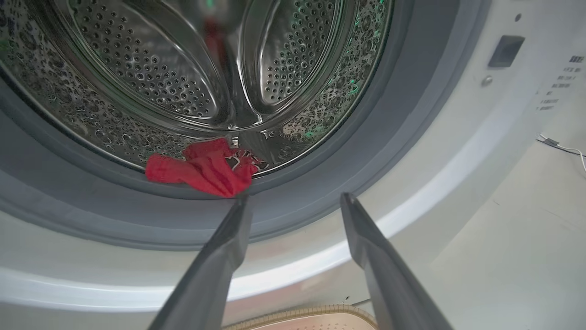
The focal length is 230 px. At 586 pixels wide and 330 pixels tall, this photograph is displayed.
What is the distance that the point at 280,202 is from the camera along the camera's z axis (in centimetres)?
19.5

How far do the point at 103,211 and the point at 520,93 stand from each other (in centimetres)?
30.8

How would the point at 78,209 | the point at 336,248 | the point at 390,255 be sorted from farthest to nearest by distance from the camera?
the point at 336,248
the point at 78,209
the point at 390,255

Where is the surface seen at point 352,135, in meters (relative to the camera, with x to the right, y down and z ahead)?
(0.051, -0.022, 0.194)

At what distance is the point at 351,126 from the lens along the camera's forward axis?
0.197m

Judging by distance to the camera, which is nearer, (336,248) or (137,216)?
(137,216)

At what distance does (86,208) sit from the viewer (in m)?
0.141

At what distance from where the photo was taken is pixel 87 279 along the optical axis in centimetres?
17.4

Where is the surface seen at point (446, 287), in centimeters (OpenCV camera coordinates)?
(30.8, 25.2, 44.3)

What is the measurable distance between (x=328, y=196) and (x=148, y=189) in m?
0.150

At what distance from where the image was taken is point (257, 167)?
0.754 feet

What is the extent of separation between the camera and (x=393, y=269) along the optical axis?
0.206 ft

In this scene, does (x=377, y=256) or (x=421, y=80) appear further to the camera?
(x=421, y=80)

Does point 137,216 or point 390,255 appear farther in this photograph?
point 137,216

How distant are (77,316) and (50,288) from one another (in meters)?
0.034

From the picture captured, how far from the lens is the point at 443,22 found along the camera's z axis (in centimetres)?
12.3

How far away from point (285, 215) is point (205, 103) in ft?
1.059

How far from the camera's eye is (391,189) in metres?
0.208

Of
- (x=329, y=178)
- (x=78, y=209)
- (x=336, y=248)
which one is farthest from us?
(x=336, y=248)

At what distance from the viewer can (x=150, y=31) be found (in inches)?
13.78

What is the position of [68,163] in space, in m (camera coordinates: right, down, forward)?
(-0.152, 0.001, 0.146)

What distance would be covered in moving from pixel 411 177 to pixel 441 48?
0.368 feet

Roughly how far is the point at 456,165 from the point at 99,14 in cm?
49.5
